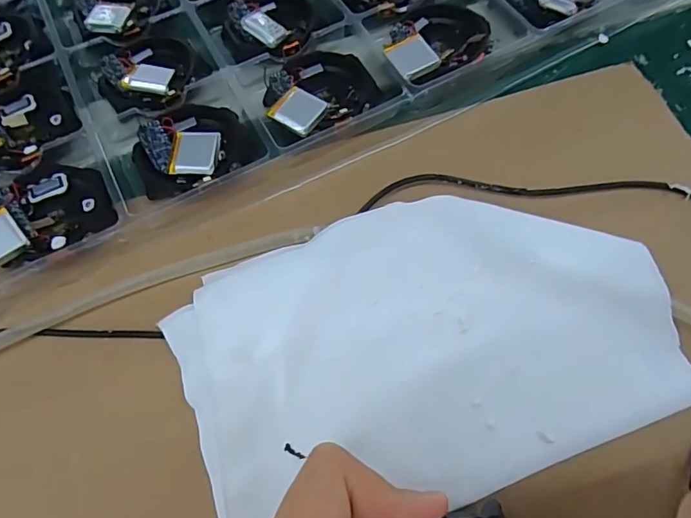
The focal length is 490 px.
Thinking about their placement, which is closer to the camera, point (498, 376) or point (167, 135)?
point (498, 376)

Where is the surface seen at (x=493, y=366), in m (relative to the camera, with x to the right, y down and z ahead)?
(0.057, 0.041, 0.189)

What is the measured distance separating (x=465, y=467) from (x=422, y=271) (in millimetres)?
75

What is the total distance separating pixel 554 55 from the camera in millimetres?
264

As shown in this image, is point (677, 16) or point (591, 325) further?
point (677, 16)

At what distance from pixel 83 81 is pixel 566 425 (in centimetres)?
28.0

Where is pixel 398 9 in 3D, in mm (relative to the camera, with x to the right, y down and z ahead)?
(28, -134, 263)

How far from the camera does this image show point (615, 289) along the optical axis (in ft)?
0.63

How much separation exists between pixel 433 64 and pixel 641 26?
0.413 feet

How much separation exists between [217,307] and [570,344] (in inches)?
5.44

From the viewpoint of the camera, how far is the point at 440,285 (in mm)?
200

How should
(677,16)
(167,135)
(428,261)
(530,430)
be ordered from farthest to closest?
(677,16), (167,135), (428,261), (530,430)

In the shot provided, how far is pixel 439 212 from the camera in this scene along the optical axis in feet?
0.69

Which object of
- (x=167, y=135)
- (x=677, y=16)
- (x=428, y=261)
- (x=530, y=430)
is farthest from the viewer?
(x=677, y=16)

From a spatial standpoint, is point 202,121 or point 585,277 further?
point 202,121

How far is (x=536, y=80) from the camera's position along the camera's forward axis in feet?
0.85

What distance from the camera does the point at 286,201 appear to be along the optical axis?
233 mm

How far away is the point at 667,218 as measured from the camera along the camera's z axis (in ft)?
0.71

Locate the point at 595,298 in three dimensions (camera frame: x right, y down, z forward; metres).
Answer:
(0.097, 0.015, 0.191)

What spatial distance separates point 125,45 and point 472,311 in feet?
0.74

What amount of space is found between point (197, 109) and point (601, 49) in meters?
0.21

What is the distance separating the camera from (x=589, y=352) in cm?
18.5

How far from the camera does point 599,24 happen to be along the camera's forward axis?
26.7cm
